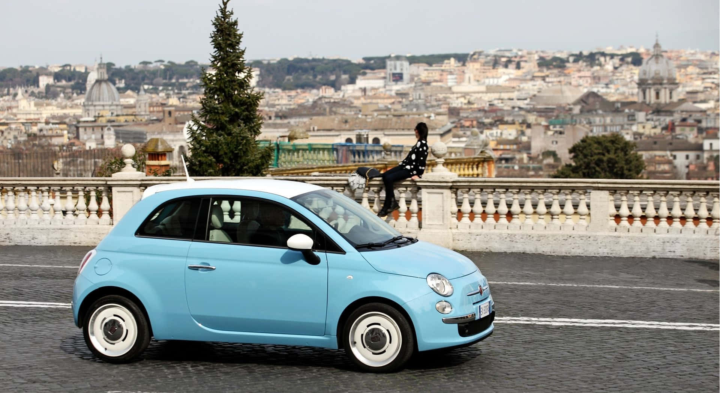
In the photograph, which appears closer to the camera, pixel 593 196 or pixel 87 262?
pixel 87 262

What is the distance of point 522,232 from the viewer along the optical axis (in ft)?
46.5

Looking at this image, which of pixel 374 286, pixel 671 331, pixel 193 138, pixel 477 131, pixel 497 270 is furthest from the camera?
pixel 477 131

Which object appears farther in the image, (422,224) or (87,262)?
(422,224)

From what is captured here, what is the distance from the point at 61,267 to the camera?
13.0 metres

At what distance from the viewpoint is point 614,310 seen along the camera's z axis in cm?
987

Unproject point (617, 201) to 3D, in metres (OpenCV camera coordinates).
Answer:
(3.31, 0.07, 14.16)

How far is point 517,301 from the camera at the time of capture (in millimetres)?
10359

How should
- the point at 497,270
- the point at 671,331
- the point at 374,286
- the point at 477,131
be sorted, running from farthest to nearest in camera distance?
the point at 477,131, the point at 497,270, the point at 671,331, the point at 374,286

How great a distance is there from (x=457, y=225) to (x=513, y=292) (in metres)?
3.57

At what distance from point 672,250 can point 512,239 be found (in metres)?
2.00

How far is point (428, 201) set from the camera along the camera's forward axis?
14.3m

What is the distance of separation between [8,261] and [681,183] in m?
8.37

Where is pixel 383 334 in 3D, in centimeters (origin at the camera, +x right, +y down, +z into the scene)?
(15, 89, 708)

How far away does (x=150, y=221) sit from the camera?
7.58 meters

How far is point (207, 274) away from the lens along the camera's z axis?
731 centimetres

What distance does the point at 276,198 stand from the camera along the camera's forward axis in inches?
292

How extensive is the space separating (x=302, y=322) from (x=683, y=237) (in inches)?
308

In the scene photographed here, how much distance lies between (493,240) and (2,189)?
7.41 m

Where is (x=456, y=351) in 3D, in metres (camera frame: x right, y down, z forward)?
(0.70, 1.12, 7.97)

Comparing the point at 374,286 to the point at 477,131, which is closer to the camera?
the point at 374,286

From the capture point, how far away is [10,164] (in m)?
26.6

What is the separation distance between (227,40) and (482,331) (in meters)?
15.4
